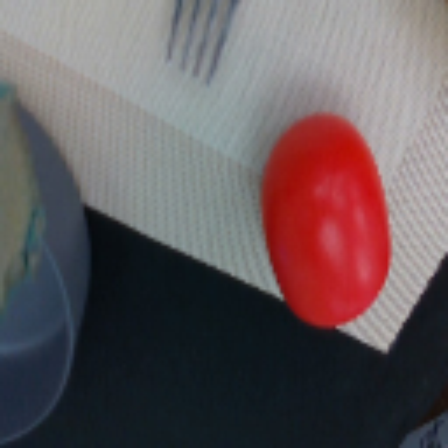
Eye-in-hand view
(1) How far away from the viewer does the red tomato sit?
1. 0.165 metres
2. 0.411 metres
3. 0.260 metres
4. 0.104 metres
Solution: 1. 0.165 metres
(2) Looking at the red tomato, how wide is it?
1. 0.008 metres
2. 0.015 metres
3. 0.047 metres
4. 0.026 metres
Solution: 3. 0.047 metres
